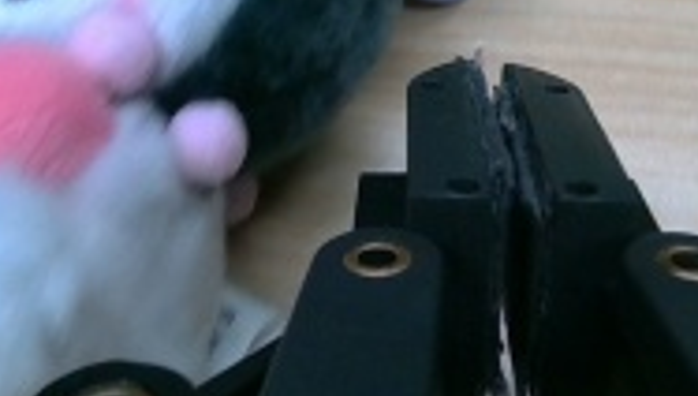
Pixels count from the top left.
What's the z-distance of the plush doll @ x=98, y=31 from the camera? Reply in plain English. 9.6 cm, roughly.
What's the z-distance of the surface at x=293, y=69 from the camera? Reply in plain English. 10.7 cm, roughly.
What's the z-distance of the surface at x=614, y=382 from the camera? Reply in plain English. 7.8 cm, roughly.
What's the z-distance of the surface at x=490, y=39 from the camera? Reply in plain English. 15.2 cm, roughly.
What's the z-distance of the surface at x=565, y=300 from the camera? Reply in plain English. 7.8 cm, roughly.
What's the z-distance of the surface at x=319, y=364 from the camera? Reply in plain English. 6.1 cm, roughly.
